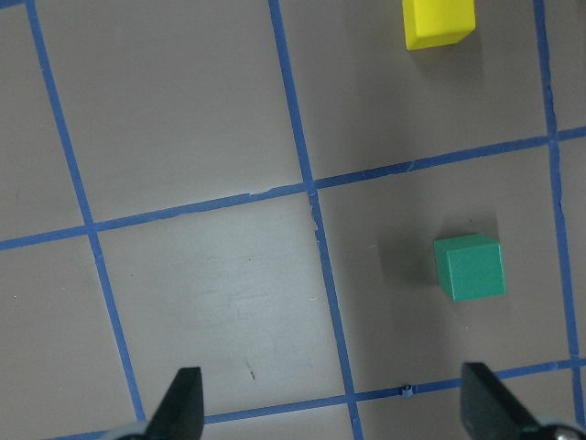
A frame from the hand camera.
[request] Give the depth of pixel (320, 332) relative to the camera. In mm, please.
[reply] 458 mm
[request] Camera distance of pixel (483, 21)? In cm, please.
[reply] 40.0 cm
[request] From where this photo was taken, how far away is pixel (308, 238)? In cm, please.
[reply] 44.2 cm
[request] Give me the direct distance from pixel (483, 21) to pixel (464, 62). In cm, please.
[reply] 4.0 cm
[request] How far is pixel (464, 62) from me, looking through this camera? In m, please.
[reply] 0.406 m
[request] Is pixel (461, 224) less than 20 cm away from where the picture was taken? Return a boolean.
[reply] false
